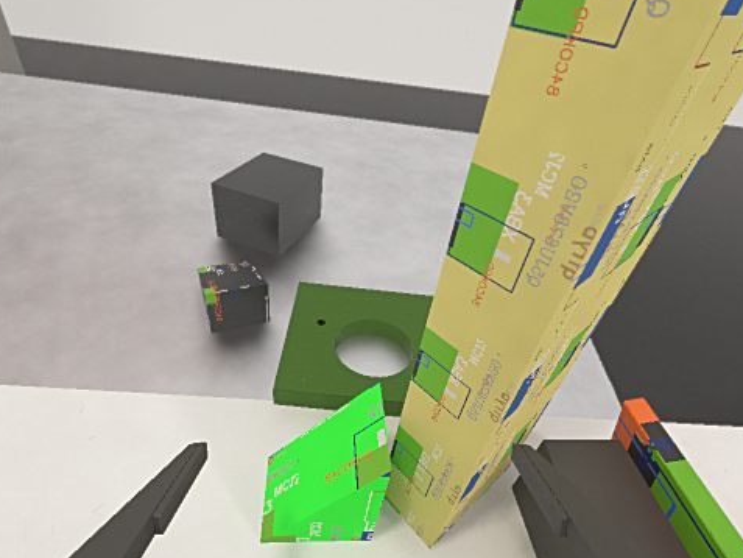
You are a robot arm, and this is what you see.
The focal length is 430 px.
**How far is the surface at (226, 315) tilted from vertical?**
0 deg

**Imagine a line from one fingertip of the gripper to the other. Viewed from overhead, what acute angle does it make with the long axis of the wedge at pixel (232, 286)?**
67 deg

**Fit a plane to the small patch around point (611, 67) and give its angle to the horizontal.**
90 deg

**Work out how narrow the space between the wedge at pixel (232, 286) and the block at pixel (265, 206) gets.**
19mm

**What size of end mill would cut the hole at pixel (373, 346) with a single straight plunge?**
52mm

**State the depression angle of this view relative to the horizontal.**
37 deg

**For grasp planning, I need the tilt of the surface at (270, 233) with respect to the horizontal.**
90 deg

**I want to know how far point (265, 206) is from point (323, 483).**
232mm

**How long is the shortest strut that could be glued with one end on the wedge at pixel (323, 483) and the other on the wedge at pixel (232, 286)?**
104mm

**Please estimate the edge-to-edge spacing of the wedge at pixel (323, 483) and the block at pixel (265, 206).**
190mm

